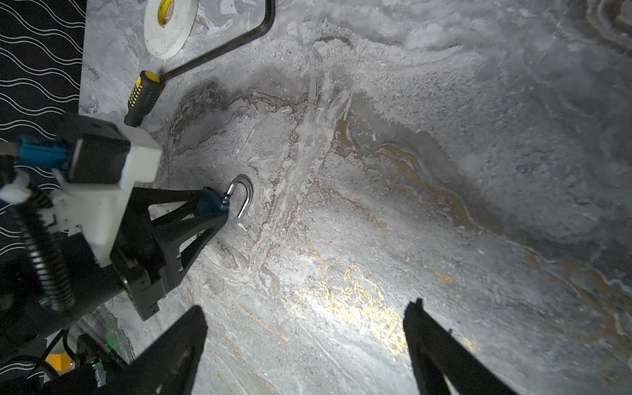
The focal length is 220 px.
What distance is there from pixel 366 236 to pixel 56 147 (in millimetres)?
207

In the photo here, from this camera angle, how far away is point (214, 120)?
269 millimetres

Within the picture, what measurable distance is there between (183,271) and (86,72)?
536 millimetres

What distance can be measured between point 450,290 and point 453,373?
0.099m

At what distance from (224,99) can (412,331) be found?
0.888 feet

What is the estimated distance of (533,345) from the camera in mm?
128

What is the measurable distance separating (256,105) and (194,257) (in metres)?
0.162

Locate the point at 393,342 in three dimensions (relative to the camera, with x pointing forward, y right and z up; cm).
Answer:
(16.3, 6.5, -10.4)

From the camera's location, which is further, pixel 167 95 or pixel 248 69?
pixel 167 95

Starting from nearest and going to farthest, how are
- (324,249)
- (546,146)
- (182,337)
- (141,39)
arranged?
(182,337) → (546,146) → (324,249) → (141,39)

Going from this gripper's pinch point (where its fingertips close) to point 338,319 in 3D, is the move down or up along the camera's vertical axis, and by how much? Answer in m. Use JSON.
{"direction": "down", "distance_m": 0.049}

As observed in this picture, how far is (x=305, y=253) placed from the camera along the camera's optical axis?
7.95 inches

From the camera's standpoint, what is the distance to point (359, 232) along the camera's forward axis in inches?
7.03

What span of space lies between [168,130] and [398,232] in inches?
12.76

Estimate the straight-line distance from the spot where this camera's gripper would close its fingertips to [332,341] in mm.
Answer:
116

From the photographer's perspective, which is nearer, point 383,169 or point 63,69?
point 383,169

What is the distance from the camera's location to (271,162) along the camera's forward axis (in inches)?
8.84

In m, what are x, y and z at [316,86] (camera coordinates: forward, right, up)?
(0.202, 0.010, 0.091)

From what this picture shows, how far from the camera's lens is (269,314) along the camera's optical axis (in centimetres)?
21.9

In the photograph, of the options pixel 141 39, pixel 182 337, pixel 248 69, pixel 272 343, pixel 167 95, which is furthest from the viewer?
pixel 141 39

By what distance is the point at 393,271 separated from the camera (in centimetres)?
16.5

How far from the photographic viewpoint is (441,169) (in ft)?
0.502

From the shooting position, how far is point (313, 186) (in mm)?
201

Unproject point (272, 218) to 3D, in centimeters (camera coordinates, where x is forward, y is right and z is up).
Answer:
(22.1, -3.3, -2.4)

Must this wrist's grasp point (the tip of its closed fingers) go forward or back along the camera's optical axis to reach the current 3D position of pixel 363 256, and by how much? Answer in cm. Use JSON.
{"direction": "forward", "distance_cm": 8.2}

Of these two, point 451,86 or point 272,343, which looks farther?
point 272,343

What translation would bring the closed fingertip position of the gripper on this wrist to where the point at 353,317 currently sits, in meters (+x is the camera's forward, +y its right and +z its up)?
(0.084, 0.040, -0.044)
